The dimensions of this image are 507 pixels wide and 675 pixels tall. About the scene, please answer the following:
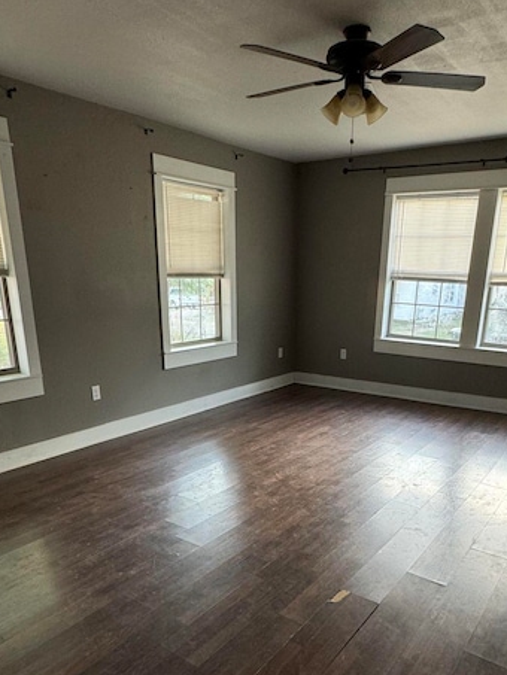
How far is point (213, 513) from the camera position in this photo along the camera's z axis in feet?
9.43

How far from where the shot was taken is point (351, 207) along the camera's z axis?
19.6ft

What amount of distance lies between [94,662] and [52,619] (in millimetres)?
359

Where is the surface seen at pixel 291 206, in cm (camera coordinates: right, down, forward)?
(50, -146, 635)

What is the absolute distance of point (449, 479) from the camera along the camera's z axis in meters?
3.27

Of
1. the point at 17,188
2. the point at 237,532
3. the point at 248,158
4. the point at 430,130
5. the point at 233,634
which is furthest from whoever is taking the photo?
the point at 248,158

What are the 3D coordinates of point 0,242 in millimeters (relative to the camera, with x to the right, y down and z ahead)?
(-1683, -569, 3724)

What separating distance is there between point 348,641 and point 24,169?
3658mm

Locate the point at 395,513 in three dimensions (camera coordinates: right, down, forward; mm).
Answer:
(875, 1088, 2789)

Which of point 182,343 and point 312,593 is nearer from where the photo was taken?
point 312,593

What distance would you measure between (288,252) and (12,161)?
3.30m

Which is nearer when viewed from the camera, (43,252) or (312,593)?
(312,593)

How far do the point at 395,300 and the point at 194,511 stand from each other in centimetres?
380

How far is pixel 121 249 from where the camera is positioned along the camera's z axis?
4.48 m

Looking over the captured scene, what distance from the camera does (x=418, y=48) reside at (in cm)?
230

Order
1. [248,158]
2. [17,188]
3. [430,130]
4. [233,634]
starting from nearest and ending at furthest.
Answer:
[233,634]
[17,188]
[430,130]
[248,158]

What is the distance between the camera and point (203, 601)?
2033 mm

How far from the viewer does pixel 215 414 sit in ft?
16.7

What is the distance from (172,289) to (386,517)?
123 inches

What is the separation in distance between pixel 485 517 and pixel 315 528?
3.43ft

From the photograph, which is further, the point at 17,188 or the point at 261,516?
the point at 17,188

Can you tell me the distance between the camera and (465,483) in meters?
3.18

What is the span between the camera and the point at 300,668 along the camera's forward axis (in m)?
1.61
